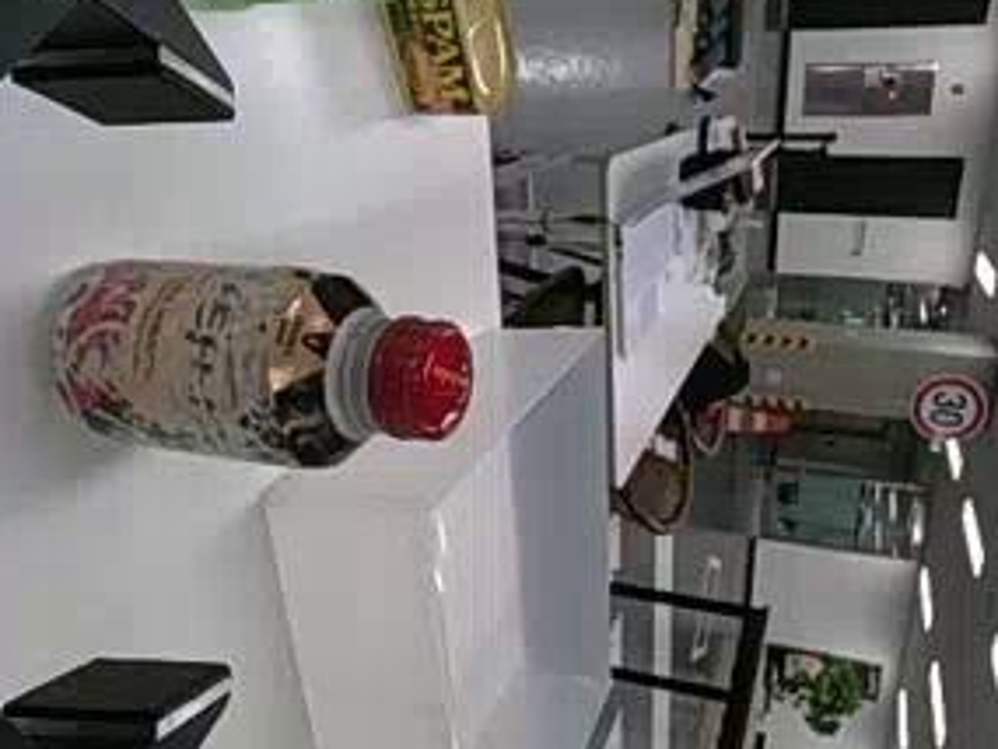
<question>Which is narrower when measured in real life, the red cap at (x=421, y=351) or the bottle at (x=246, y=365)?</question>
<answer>the red cap</answer>
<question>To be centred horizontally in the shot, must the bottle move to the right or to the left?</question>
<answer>right</answer>
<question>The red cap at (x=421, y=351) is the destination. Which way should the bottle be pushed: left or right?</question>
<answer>right</answer>
